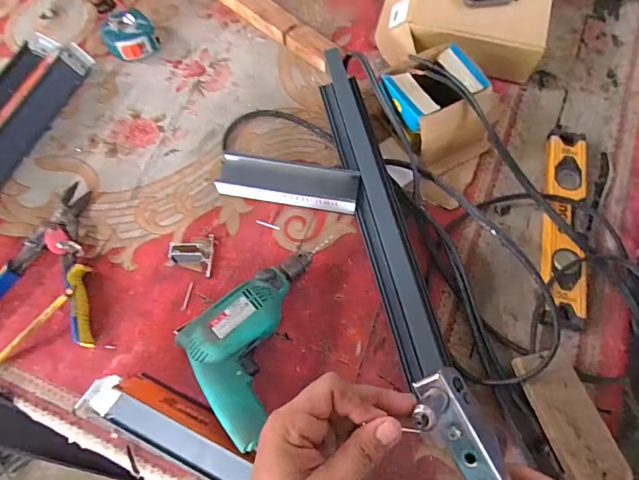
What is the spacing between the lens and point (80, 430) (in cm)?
49.7

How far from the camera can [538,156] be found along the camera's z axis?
0.656 metres

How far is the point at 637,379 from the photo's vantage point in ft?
1.701

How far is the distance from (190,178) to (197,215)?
0.064 meters

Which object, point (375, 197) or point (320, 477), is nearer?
point (320, 477)

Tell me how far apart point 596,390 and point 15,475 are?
1.370m

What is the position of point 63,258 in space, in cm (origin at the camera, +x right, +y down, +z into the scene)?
(-32.7, 2.3, 55.3)

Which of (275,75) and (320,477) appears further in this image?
(275,75)

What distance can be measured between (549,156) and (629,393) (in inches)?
13.13

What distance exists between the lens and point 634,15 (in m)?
0.764

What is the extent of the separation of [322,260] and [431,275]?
5.71 inches

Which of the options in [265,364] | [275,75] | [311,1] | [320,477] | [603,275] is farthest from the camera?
[311,1]

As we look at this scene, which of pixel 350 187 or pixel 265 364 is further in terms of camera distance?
pixel 350 187

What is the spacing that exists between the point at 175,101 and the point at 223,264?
29.2cm

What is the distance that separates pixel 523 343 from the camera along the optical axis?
21.07 inches

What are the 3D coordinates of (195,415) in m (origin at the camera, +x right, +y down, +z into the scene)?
(-0.137, 0.194, 0.480)

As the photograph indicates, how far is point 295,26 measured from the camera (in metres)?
0.715

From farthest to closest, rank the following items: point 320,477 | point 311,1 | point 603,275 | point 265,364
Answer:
point 311,1
point 603,275
point 265,364
point 320,477

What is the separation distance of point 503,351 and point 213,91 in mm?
569

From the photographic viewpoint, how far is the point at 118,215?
1.984 feet

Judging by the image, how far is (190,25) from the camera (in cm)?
74.7

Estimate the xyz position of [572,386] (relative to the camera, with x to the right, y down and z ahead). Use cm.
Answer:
(28.3, 16.3, 48.3)

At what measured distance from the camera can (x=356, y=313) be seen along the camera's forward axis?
1.830 feet
